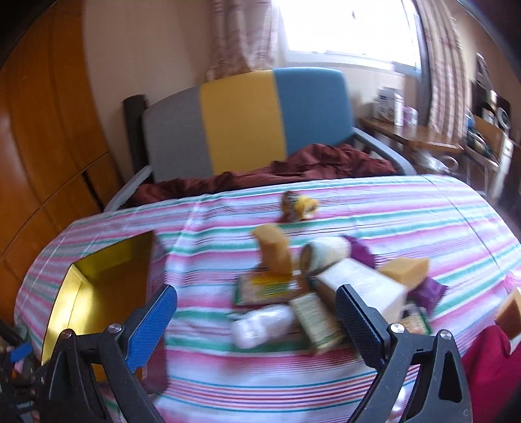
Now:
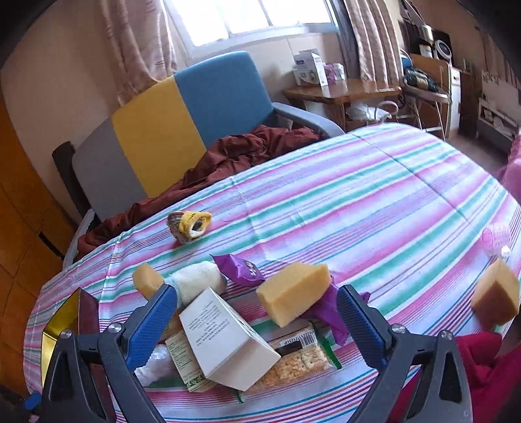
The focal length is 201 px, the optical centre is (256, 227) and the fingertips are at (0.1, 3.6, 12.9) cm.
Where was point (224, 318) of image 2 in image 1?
[377, 280]
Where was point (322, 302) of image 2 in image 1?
[421, 285]
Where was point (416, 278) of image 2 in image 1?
[465, 290]
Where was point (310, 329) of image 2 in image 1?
[413, 303]
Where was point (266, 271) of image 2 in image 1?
[375, 260]
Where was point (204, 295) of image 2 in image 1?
[347, 262]
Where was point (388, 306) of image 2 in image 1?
[451, 302]
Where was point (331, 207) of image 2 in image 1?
[414, 228]
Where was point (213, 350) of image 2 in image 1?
[375, 300]
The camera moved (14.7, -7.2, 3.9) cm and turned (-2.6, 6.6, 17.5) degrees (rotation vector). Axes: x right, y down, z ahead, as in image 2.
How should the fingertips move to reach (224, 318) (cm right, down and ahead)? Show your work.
Same point in image 1: (377, 280)
Lens distortion: too large to triangulate
Depth by eye ≈ 16.1 cm
Right of the camera ≈ -2.7 cm
Down from the camera ≈ 8.0 cm
Offset = (right, down, depth) − fingertips = (-2.7, 8.0, 16.1) − (0.1, 3.6, 12.9) = (-2.8, 4.4, 3.2) cm
Between the fingers? no
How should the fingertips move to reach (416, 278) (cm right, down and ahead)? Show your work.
Same point in image 1: (465, 290)
Lens distortion: too large to triangulate
Depth by eye ≈ 18.0 cm
Right of the camera ≈ 19.5 cm
Down from the camera ≈ 6.2 cm
Offset = (right, down, depth) − fingertips = (19.5, 6.2, 18.0) − (0.1, 3.6, 12.9) = (19.4, 2.6, 5.1) cm
Between the fingers? no
